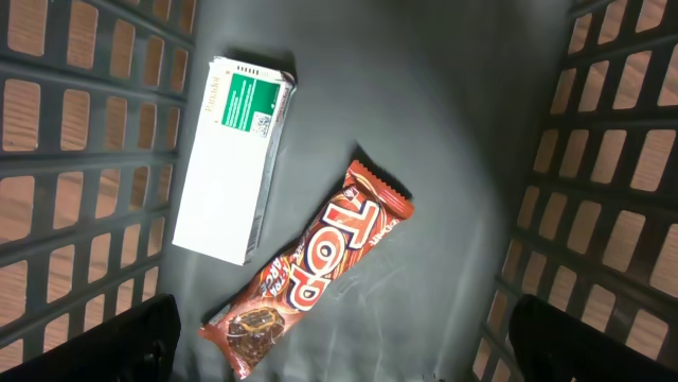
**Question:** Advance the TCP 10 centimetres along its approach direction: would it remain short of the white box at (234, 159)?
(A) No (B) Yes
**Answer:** (B) Yes

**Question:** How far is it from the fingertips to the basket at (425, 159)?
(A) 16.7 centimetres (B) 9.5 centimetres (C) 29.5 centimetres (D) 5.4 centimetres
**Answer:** (A) 16.7 centimetres

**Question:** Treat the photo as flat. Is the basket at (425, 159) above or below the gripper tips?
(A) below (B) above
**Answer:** (B) above

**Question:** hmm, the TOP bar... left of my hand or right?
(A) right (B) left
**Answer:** (B) left

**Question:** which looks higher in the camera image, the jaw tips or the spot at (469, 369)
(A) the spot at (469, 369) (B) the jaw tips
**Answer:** (B) the jaw tips

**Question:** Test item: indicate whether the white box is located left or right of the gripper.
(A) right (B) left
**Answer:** (B) left

